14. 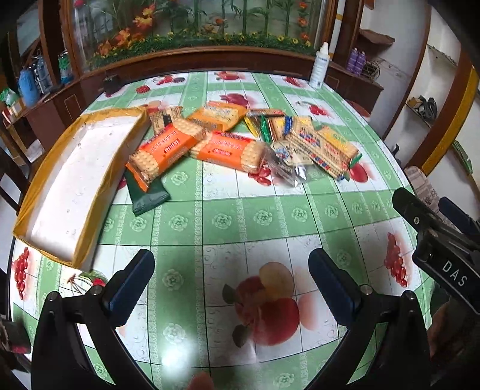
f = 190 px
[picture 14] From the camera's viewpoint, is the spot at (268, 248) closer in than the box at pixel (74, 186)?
yes
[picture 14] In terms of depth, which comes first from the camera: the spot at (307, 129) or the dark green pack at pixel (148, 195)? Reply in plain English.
The dark green pack at pixel (148, 195) is in front.
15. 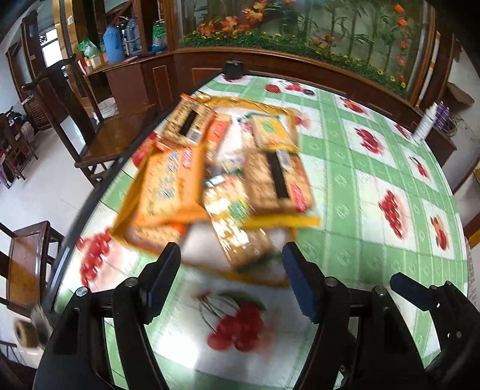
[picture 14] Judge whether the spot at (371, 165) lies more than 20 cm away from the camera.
yes
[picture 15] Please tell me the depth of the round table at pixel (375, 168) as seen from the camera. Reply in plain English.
27.1 cm from the camera.
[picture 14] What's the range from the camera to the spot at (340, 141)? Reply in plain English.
It's about 28.8 cm away.
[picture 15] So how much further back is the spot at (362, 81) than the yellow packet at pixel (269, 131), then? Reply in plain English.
55.0 cm, approximately.
